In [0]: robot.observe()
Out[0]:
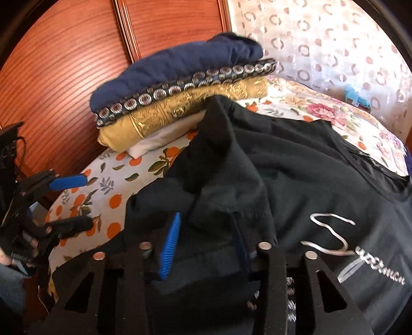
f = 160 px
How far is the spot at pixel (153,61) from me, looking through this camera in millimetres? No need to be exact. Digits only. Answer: 197
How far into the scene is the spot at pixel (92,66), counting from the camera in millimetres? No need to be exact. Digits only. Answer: 429
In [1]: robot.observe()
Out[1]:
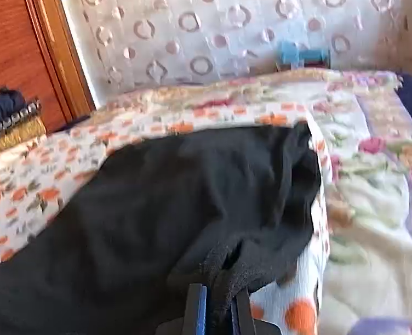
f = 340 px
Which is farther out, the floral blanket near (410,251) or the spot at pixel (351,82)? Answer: spot at pixel (351,82)
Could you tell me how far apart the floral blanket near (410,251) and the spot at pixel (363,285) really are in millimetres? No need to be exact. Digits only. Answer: 128
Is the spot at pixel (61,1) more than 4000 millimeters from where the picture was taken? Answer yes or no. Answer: No
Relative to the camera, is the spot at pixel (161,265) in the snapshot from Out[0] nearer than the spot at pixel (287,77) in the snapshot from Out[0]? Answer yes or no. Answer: Yes
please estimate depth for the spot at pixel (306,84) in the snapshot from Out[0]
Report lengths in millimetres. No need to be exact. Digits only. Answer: 1398
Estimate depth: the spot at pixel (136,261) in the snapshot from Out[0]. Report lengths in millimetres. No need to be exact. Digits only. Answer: 61
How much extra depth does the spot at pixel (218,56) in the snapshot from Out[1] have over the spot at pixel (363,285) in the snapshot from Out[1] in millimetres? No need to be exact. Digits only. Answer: 1757
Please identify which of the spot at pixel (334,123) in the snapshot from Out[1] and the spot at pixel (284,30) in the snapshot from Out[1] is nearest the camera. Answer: spot at pixel (334,123) in the snapshot from Out[1]
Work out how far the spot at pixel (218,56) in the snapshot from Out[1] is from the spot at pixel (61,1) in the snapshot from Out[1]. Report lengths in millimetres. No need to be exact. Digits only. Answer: 1233
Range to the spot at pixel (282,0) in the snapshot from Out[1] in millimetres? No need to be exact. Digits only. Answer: 1958
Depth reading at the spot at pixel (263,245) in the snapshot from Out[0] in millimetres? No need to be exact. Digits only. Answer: 73
